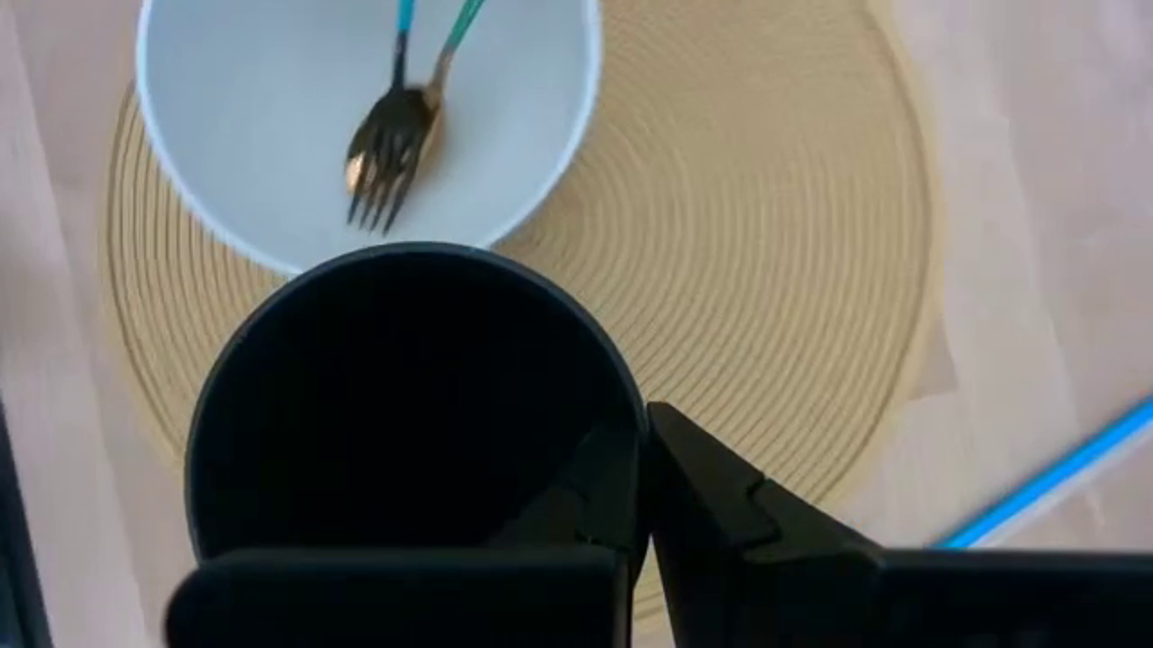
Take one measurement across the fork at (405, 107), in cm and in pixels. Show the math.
Real size ≈ 2.4 cm
Endpoints: (380, 98), (439, 120)
Apparent size = √((439 - 380)² + (120 - 98)²) = 63 px
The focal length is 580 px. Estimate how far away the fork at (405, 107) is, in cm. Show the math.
Depth = focal length × real size / apparent size = 580 × 2.4 / 63 = 22.1 cm
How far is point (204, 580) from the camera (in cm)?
3.5
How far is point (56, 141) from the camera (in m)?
0.261
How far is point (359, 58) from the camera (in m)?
0.242
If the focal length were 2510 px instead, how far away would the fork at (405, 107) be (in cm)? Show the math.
Depth = focal length × real size / apparent size = 2510 × 2.4 / 63 = 95.6 cm
